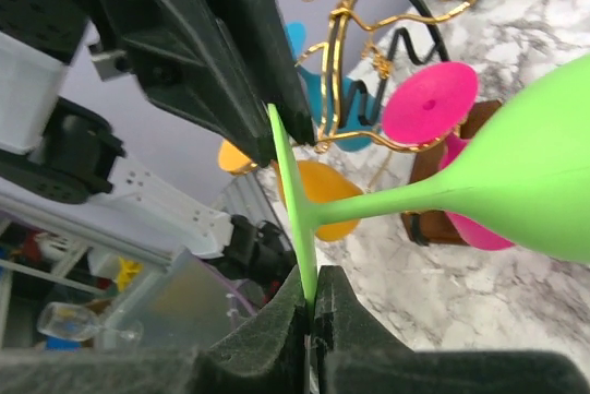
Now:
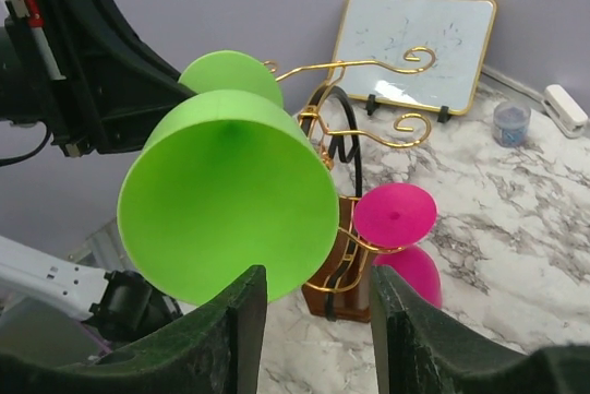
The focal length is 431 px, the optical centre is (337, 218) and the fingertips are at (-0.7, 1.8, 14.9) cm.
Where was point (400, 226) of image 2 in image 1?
[435, 115]
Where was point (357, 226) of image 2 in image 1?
[386, 129]
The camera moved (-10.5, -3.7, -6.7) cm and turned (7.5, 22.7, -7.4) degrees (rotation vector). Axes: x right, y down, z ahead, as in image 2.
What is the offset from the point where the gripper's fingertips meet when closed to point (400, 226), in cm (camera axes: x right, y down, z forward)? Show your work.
Same point in image 1: (435, 115)
Lens distortion: small
Corrected for the turn = (435, 115) rotated by (-7.5, -22.7, 7.4) degrees = (270, 177)
Parallax in x = 270 - 400 = -130 px
Pixels from centre = 270 - 337 = -67 px
Depth = (focal length * move right - pixels from centre * move ahead) / parallax = (431 * (-10.5) - (-67) * (-6.7)) / (-130) = (-4525.5 - 448.9) / (-130) = -4974.4 / (-130) = 38.3 cm
Right of the camera = (x - centre x) * depth / focal length = (400 - 337) * 38.3 / 431 = 5.6 cm
Down from the camera = (y - centre y) * depth / focal length = (226 - 218) * 38.3 / 431 = 0.7 cm
From the fingertips = (right, down, depth) - fingertips = (5.6, 0.7, 38.3) - (-0.7, 1.8, 14.9) = (6.3, -1.1, 23.4) cm
Between the fingers? no
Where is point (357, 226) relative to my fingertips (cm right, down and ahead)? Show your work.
Same point in image 1: (386, 129)
Lens distortion: small
Corrected for the turn = (386, 129) rotated by (-7.5, -22.7, 7.4) degrees = (220, 181)
Parallax in x = 220 - 357 = -137 px
Pixels from centre = 220 - 337 = -117 px
Depth = (focal length * move right - pixels from centre * move ahead) / parallax = (431 * (-10.5) - (-117) * (-6.7)) / (-137) = (-4525.5 - 783.9) / (-137) = -5309.4 / (-137) = 38.8 cm
Right of the camera = (x - centre x) * depth / focal length = (357 - 337) * 38.8 / 431 = 1.8 cm
Down from the camera = (y - centre y) * depth / focal length = (226 - 218) * 38.8 / 431 = 0.7 cm
From the fingertips = (right, down, depth) - fingertips = (1.8, 0.7, 38.8) - (-0.7, 1.8, 14.9) = (2.5, -1.1, 23.9) cm
Between the fingers? no
